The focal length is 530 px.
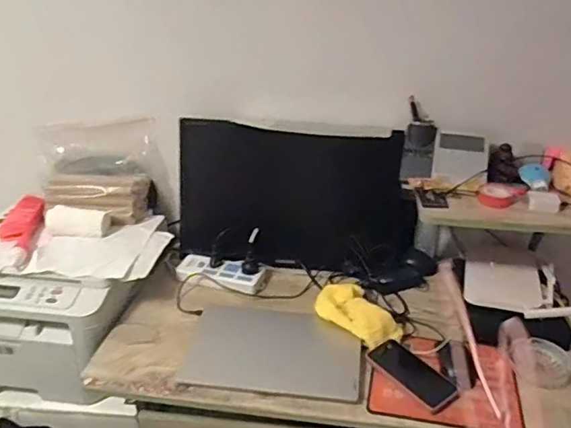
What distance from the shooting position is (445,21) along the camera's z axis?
1101 millimetres

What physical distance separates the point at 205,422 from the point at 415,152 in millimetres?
658

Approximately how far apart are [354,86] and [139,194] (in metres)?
0.535

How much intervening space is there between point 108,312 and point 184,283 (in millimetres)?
171

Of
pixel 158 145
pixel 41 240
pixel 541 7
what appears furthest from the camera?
pixel 158 145

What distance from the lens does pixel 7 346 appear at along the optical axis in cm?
101.2

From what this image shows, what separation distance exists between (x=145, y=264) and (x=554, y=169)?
0.832 metres

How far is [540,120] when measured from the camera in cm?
110.4

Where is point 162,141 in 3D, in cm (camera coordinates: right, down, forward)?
(-28.6, -16.9, 124.8)

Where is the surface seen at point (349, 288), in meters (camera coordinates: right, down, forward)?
(0.126, 0.146, 1.026)

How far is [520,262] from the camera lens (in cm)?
113.6

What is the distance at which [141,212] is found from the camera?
1.187 metres

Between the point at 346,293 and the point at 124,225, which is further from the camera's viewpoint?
the point at 124,225

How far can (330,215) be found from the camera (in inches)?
45.13

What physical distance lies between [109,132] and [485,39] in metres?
0.865

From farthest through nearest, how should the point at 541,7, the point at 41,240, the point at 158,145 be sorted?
the point at 158,145
the point at 41,240
the point at 541,7

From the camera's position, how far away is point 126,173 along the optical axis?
118.8cm

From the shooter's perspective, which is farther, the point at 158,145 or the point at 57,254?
the point at 158,145

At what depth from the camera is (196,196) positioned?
1.151 metres

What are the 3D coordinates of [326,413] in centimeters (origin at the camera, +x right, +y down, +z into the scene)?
(6.8, 32.5, 85.4)

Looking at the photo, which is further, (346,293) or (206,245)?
(206,245)

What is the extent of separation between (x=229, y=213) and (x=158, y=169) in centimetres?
22.0

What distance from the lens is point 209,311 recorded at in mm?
1033
